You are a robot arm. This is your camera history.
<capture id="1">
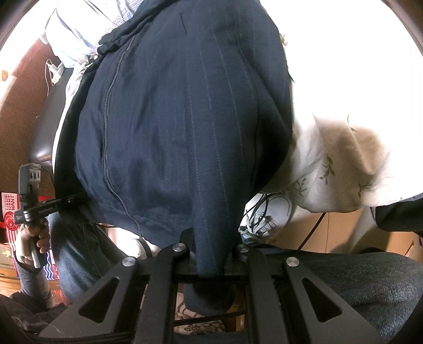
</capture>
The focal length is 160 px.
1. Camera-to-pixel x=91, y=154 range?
Looks like 185 millimeters.
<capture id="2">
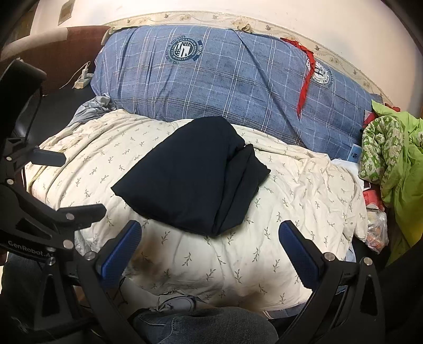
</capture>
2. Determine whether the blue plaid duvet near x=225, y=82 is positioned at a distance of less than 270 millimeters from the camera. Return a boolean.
False
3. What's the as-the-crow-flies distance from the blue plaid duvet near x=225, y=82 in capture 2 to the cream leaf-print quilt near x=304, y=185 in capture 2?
I get 466 millimeters.
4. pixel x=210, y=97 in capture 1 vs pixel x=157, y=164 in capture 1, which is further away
Pixel x=157, y=164 in capture 1, I'd say.
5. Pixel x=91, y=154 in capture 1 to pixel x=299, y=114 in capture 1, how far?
About 246 millimeters.
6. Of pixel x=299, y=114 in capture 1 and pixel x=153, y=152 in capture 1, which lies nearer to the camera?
Pixel x=299, y=114 in capture 1 is closest.
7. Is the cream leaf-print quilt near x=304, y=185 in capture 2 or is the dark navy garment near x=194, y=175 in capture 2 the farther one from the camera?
The cream leaf-print quilt is further.
